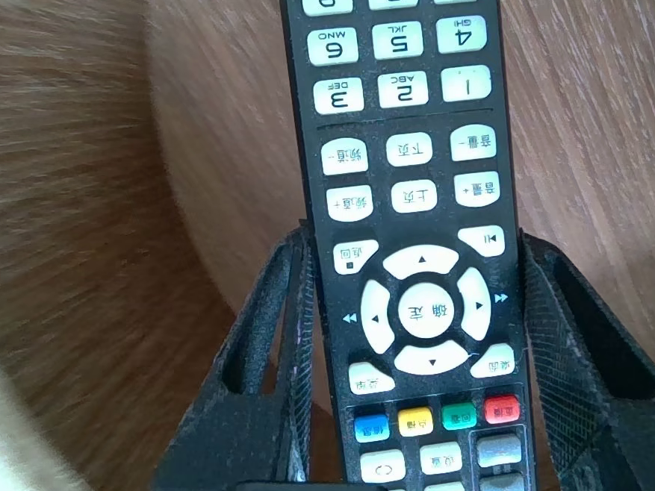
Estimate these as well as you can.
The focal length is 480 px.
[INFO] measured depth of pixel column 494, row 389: 109 mm
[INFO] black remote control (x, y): column 410, row 210
